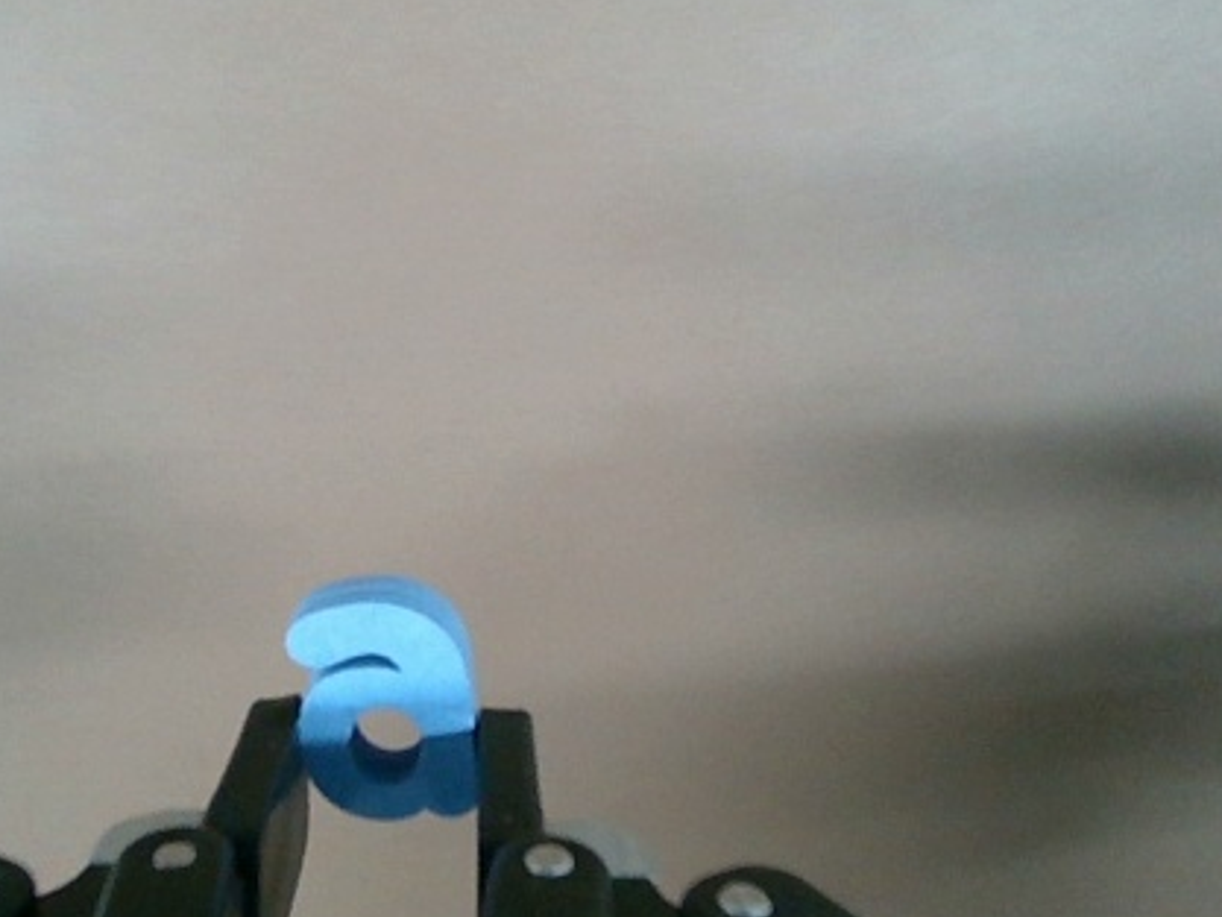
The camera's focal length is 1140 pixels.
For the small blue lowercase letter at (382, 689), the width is 0.023m.
